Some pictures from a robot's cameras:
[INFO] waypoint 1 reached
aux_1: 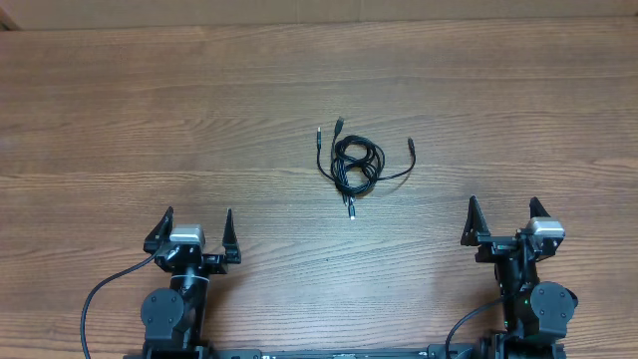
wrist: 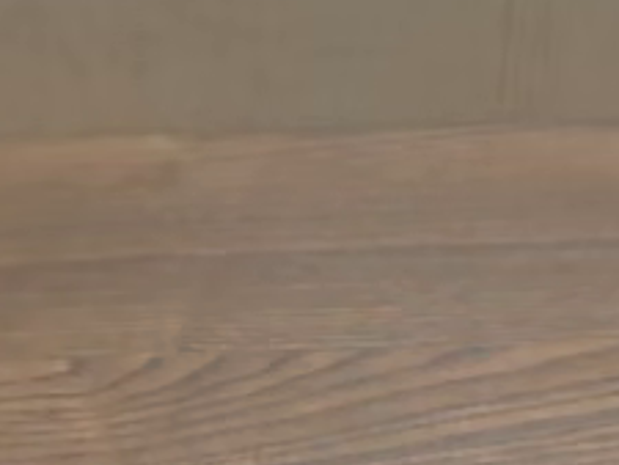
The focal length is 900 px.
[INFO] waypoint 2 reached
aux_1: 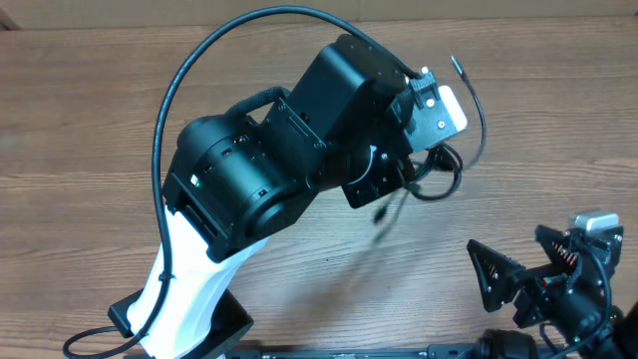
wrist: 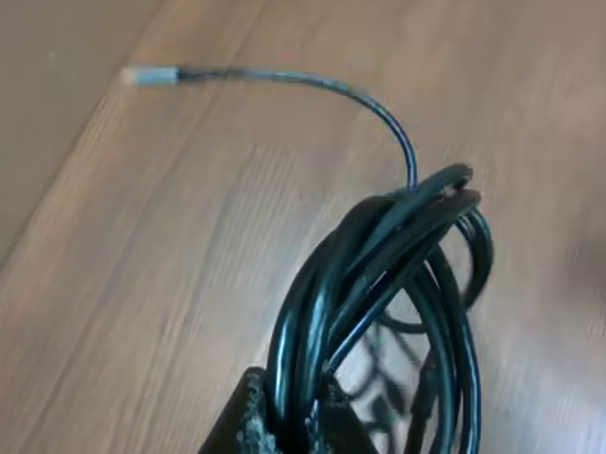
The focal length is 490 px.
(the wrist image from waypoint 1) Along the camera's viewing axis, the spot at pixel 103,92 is 61.0 cm out.
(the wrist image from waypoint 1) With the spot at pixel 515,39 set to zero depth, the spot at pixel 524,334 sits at -19.3 cm.
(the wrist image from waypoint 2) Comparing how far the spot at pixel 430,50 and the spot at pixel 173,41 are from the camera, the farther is the spot at pixel 173,41.
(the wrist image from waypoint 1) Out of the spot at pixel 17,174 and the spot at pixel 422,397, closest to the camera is the spot at pixel 422,397.
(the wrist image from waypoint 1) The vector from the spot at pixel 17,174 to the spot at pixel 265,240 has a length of 18.4 cm.
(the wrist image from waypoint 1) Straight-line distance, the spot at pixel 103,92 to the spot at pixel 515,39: 28.1 cm.
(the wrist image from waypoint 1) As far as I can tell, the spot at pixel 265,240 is 48.9 cm from the camera.
